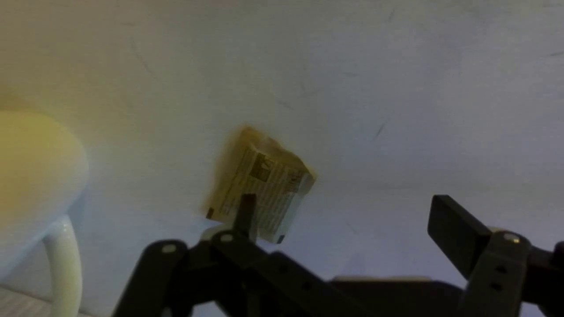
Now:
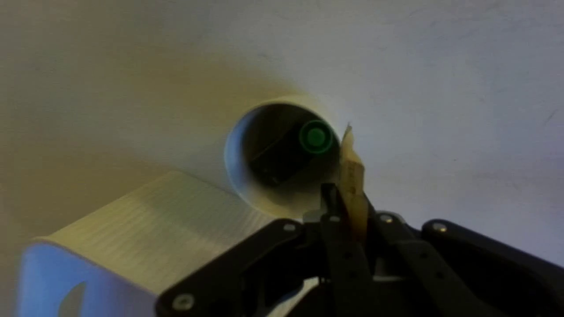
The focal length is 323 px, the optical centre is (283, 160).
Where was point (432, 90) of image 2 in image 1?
[214, 90]
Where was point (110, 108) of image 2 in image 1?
out of view
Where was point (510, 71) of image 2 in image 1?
[317, 62]
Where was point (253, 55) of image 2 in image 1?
out of view
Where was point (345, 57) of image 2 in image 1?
[67, 34]
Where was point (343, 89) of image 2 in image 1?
[76, 88]
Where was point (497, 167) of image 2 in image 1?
[319, 199]
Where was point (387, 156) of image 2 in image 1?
[166, 191]
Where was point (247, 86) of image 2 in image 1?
out of view
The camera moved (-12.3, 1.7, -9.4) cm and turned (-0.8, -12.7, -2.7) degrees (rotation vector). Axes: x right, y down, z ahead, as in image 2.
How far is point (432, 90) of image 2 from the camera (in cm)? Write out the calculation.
Match in image 1: (214, 90)
Lens distortion: small
Corrected for the turn = (214, 90) rotated by (0.8, 12.7, 2.7) degrees = (290, 85)
Disparity in x = 290 - 432 = -142 px
Pixels from centre = 290 - 283 = 7 px
Depth = (focal length * move right - pixels from centre * move ahead) / disparity = (323 * (-12.3) - 7 * (-9.4)) / (-142) = (-3972.9 - (-65.8)) / (-142) = -3907.1 / (-142) = 27.5 cm
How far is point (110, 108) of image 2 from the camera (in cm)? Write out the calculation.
Match in image 1: out of view, so can't triangulate
Depth ≈ 34.8 cm
